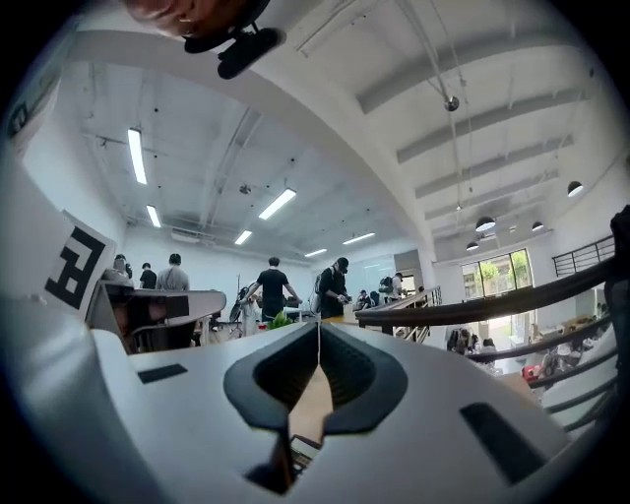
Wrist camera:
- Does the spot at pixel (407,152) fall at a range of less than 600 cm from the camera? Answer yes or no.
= Yes
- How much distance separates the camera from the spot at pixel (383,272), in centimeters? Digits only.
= 603.6
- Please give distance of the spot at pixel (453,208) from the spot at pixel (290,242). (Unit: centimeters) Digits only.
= 719.1
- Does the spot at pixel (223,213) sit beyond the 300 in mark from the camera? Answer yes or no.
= No
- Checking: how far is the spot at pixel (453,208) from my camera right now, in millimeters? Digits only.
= 4114
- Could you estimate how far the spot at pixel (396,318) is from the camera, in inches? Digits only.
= 26.4
